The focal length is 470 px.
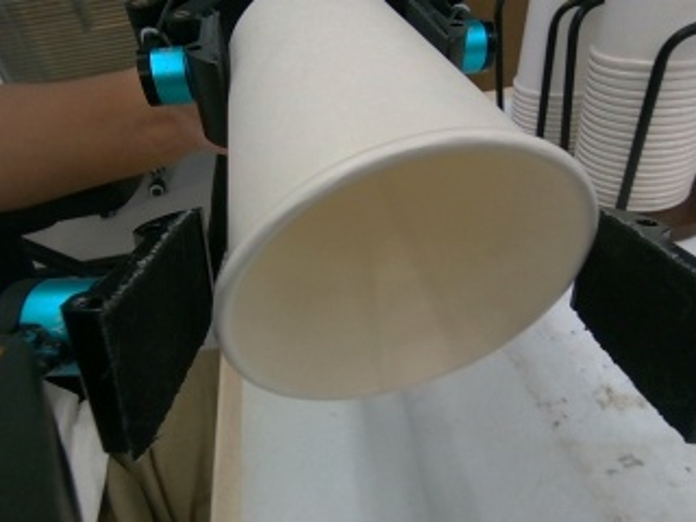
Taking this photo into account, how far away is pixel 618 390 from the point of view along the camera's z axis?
21.8cm

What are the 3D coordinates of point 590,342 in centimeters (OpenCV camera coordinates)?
(12.7, 4.3, 24.4)

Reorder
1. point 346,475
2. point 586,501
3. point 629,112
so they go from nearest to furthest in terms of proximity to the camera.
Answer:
point 586,501 → point 346,475 → point 629,112

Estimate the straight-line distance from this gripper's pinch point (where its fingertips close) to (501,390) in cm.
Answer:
14.5

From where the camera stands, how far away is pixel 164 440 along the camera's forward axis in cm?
34.2

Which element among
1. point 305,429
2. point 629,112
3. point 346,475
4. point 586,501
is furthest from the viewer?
point 629,112

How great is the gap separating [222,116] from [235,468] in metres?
0.16

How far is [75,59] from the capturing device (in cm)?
183.9

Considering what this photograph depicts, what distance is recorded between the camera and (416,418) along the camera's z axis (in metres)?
0.22

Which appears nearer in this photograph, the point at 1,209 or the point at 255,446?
the point at 255,446

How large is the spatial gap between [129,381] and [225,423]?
177mm

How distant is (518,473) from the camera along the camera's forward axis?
0.20 metres

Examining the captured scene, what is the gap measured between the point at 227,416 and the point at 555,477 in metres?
0.15

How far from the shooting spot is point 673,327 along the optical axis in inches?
3.09

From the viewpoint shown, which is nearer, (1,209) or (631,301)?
(631,301)

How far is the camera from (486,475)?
0.20 meters

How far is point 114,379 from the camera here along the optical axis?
0.07m

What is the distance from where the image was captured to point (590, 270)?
0.10 metres

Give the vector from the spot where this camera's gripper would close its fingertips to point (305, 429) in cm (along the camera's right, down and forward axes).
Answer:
(-3.1, 7.5, 11.6)

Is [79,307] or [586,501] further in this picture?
[586,501]

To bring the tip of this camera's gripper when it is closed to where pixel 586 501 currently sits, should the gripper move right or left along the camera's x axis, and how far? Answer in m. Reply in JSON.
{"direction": "right", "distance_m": 0.083}

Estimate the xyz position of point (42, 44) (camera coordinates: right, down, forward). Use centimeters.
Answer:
(-115.2, -81.7, 178.8)

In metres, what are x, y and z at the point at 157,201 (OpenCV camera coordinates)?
(-0.685, -0.215, 1.712)

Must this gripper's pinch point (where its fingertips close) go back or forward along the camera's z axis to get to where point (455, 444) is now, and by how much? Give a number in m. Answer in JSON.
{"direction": "forward", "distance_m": 0.098}

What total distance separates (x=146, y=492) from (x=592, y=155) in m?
0.37

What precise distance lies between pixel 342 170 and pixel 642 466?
0.654ft

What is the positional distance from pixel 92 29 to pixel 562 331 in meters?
2.09
